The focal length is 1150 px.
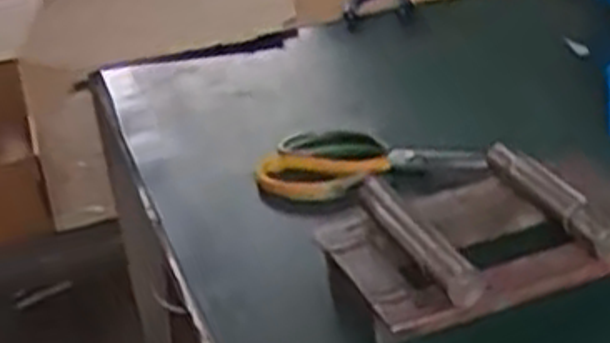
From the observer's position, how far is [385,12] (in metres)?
1.20

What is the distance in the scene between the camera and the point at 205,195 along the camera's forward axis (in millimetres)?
903

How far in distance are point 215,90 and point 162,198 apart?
7.37 inches

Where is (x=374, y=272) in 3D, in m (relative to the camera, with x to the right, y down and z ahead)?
(0.042, 0.061, 0.692)

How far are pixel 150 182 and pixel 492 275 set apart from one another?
365 mm

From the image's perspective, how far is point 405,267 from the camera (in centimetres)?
72.7

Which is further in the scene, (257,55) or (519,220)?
(257,55)

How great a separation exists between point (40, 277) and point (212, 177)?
1432 mm

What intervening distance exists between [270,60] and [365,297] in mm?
491

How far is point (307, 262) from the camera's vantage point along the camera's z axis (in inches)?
28.52

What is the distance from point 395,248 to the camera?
0.71 m

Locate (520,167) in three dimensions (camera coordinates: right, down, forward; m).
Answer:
(0.142, -0.003, 0.753)

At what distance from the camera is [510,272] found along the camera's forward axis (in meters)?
0.66

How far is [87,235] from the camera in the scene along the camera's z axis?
2.12 metres

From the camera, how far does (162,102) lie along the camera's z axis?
107.1 centimetres

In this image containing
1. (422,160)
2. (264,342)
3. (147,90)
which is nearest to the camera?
(264,342)

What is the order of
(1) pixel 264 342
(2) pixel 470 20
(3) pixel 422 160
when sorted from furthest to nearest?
(2) pixel 470 20, (3) pixel 422 160, (1) pixel 264 342

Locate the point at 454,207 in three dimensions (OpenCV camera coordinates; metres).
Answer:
(0.098, 0.023, 0.748)

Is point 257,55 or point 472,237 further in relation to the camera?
point 257,55

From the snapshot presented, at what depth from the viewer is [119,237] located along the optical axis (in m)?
2.10

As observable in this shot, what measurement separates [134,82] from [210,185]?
251mm

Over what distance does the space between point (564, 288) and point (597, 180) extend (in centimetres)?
9.3

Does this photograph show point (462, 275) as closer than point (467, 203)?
Yes
